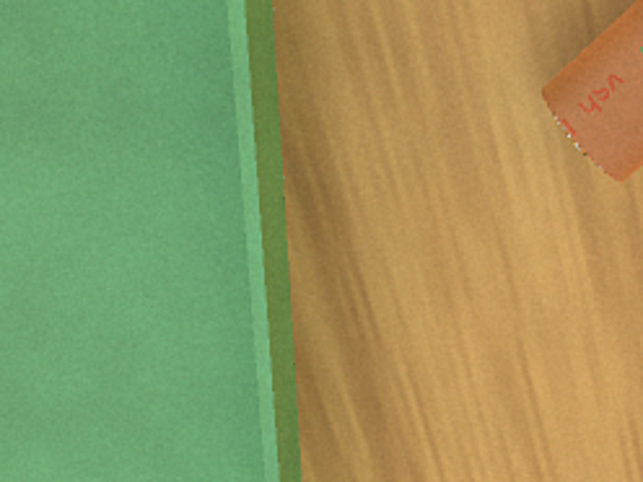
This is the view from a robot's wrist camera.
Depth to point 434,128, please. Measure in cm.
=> 20.2 centimetres
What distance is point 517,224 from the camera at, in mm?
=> 207 millimetres
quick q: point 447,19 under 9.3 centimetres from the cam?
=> no
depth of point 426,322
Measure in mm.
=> 218 millimetres
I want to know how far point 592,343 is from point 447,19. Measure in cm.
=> 6.9 centimetres
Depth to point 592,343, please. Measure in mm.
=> 215 millimetres
